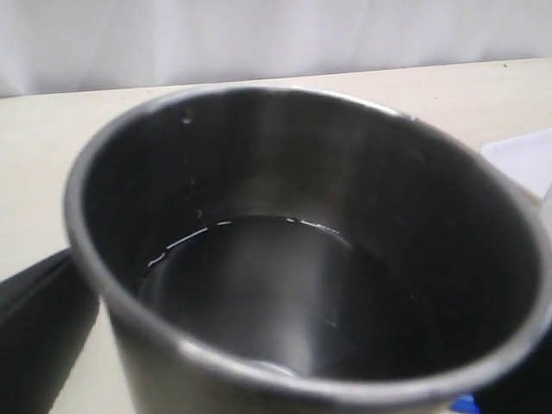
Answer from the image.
The distance between the camera and the spot at (x=159, y=45) comes out to 17.2 in.
Looking through the camera, the spot at (x=130, y=50) is about 16.8 in away.
Measured from the camera, the spot at (x=325, y=130) is 5.0 in away.
